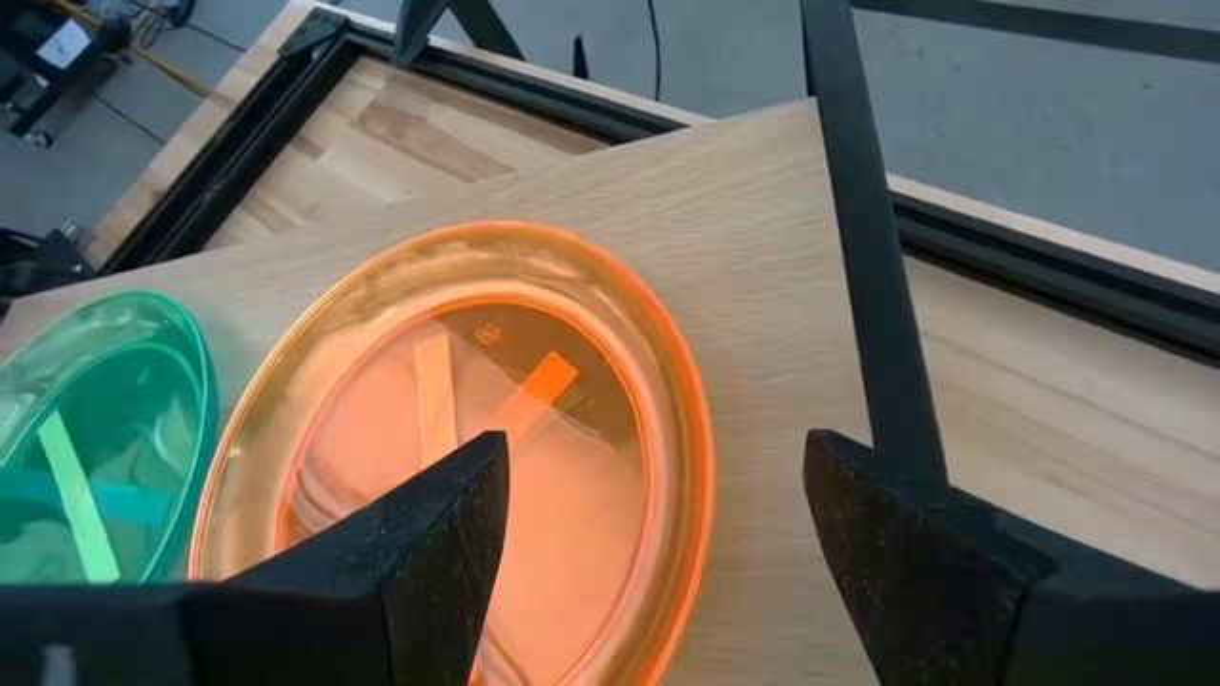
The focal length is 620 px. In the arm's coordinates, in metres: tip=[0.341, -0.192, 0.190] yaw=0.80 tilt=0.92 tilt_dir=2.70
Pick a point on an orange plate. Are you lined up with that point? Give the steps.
Orange plate: at (492, 330)
Spot straight below the gripper: (727, 510)
Error right in the image ≈ -0.068 m
Error up in the image ≈ 0.062 m
Image right, in the arm's axes = (cos(yaw), sin(yaw)) = (cos(0.80), sin(0.80)) = (0.697, 0.717)
Image up, in the arm's axes = (-sin(yaw), cos(yaw)) = (-0.717, 0.697)
Move = error right · image right + error up · image up = -0.068 · (0.697, 0.717) + 0.062 · (-0.717, 0.697) = (-0.092, -0.006) m
Goal = tip + move = (0.341, -0.192) + (-0.092, -0.006) = (0.249, -0.198) m
Distance to move = √((-0.092)² + (-0.006)²) = 0.092 m
Lined up (within 0.02 m)? 0.092 ≥ 0.02, so no
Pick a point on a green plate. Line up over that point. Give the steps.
Green plate: at (107, 382)
Spot straight below the gripper: (727, 510)
Error right in the image ≈ -0.251 m
Error up in the image ≈ 0.072 m
Image right, in the arm's axes = (cos(yaw), sin(yaw)) = (cos(0.80), sin(0.80)) = (0.697, 0.717)
Image up, in the arm's axes = (-sin(yaw), cos(yaw)) = (-0.717, 0.697)
Move = error right · image right + error up · image up = -0.251 · (0.697, 0.717) + 0.072 · (-0.717, 0.697) = (-0.227, -0.130) m
Goal = tip + move = (0.341, -0.192) + (-0.227, -0.130) = (0.114, -0.322) m
Distance to move = √((-0.227)² + (-0.130)²) = 0.262 m
Already lined up (within 0.02 m)? 0.262 ≥ 0.02, so no
